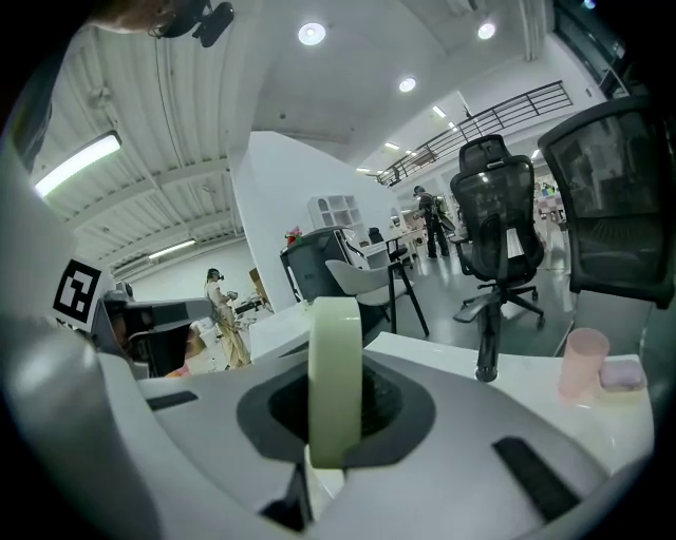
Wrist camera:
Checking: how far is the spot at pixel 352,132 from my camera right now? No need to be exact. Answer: It's 576 cm away.
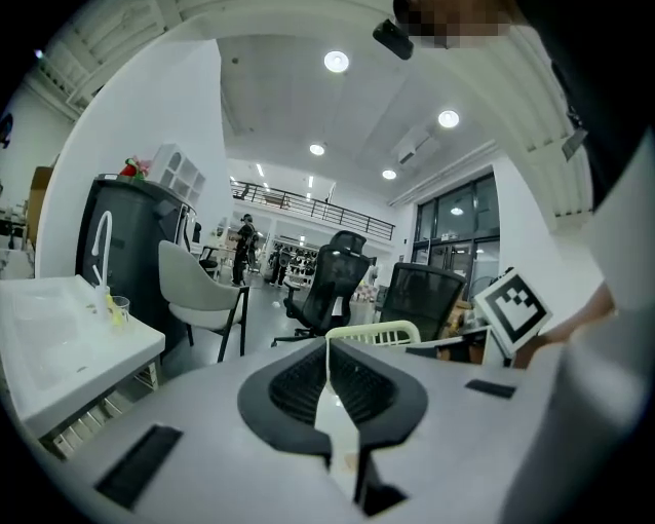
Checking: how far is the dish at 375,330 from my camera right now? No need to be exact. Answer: It's 19 cm away.
